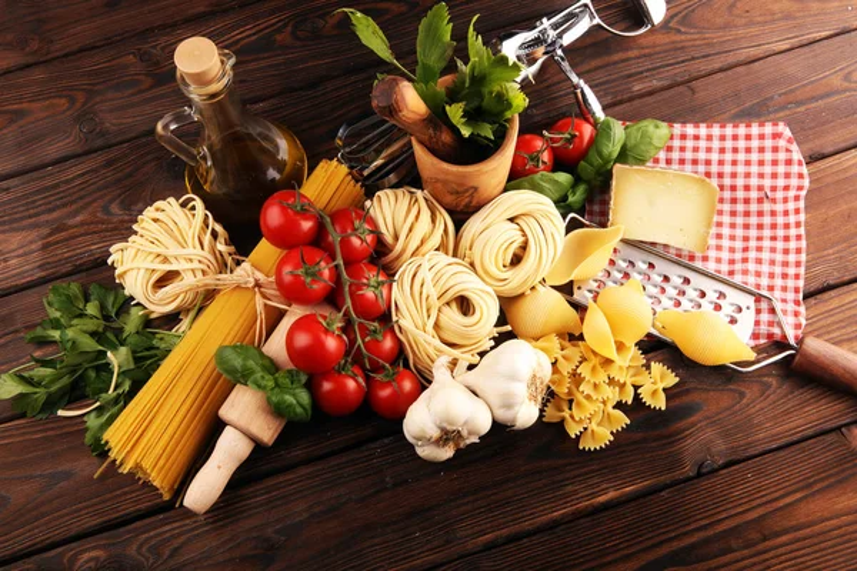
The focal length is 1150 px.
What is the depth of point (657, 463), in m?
0.759
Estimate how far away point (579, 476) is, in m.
0.756
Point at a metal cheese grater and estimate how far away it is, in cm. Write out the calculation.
Pixel: (677, 289)
Edge pixels: (566, 226), (794, 343)
Size in the image = √((794 - 566)² + (343 - 226)²) = 256 px
True size ≈ 17.5 cm
Distance from the camera = focal length · true size / size in the image = 1150 · 17.5 / 256 = 78.6 cm
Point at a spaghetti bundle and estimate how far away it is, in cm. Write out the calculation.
Pixel: (193, 367)
Edge pixels: (133, 470), (339, 164)
Size in the image = √((339 - 133)² + (470 - 164)²) = 369 px
True size ≈ 23.4 cm
Distance from the camera = focal length · true size / size in the image = 1150 · 23.4 / 369 = 72.9 cm
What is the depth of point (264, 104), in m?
0.844
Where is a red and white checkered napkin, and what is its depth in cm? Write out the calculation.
Pixel: (747, 211)
Edge pixels: (710, 126), (799, 337)
Size in the image = √((799 - 710)² + (337 - 126)²) = 229 px
True size ≈ 16.0 cm
Distance from the camera = focal length · true size / size in the image = 1150 · 16.0 / 229 = 80.3 cm
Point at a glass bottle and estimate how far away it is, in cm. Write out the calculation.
Pixel: (227, 140)
Edge pixels: (182, 43), (257, 224)
Size in the image = √((257 - 182)² + (224 - 43)²) = 196 px
True size ≈ 12.8 cm
Distance from the camera = focal length · true size / size in the image = 1150 · 12.8 / 196 = 75.1 cm
